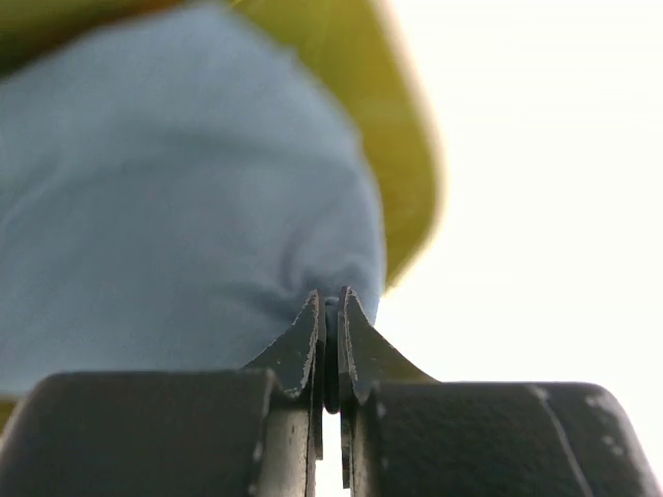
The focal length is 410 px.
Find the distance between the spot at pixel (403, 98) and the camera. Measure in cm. 37.7 cm.
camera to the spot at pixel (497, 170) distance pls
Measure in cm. 38.6 cm.
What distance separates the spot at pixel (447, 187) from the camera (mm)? 436 mm.
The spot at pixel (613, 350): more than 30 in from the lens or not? No.
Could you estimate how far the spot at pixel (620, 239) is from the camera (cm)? 36.4 cm.
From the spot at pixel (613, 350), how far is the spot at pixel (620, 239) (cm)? 16.6 cm.
